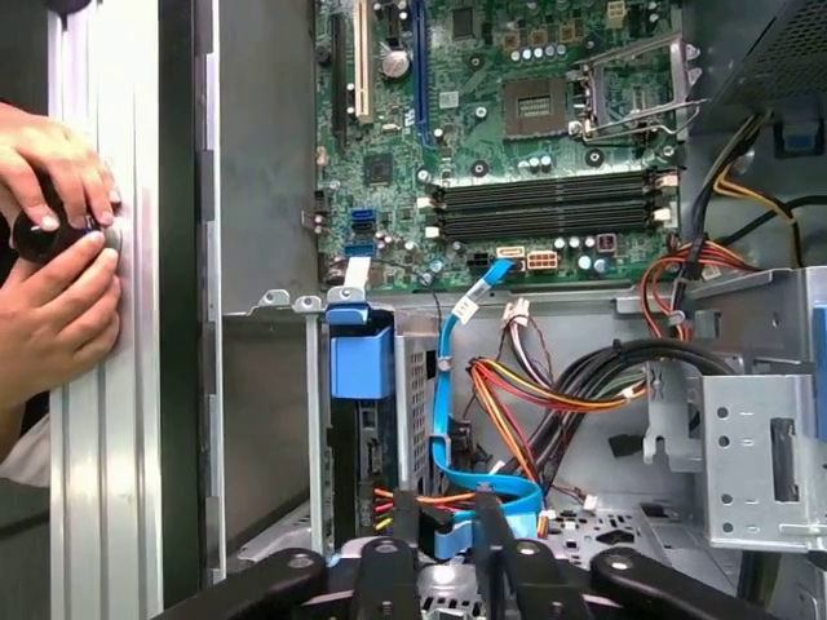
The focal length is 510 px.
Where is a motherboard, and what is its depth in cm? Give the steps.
Position in the image: (489, 129)
Opposite edges: (318, 145), (679, 145)
Apparent size = 679 − 318 = 361 px
Real size ≈ 24.4 cm
Depth = focal length × real size / apparent size = 510 × 24.4 / 361 = 34.5 cm
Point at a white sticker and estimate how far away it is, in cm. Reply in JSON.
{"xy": [449, 100], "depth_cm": 35.4}
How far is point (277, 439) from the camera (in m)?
0.311
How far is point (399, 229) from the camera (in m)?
0.359
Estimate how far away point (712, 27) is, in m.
0.272
